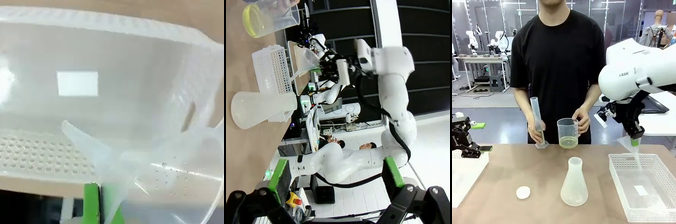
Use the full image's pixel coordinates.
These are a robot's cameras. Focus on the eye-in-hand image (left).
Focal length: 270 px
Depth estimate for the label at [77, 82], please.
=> 34.1 cm
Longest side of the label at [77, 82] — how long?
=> 5.1 cm
